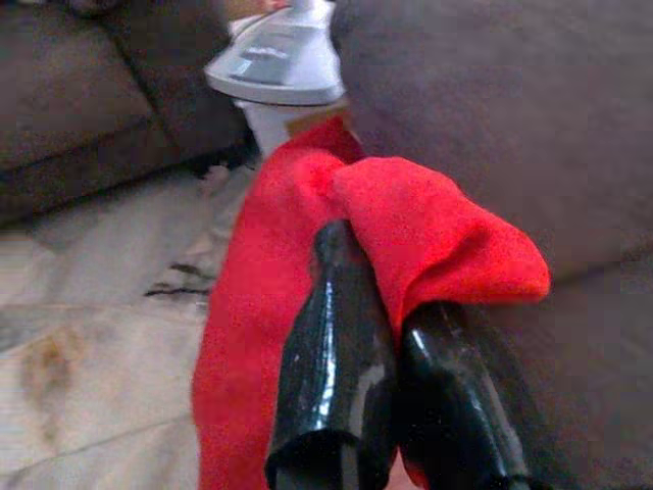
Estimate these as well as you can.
What's the distance to the surface at (63, 248) from the camera position in inches?
Answer: 38.6 in
dist the surface at (604, 45) to the surface at (332, 256) in inches?
Answer: 9.9 in
Checking: how far is the surface at (287, 67) from my camera right now in inches?
Answer: 23.0 in
Out of the surface at (243, 37) and the surface at (332, 256), which is closer in?
Answer: The surface at (332, 256)
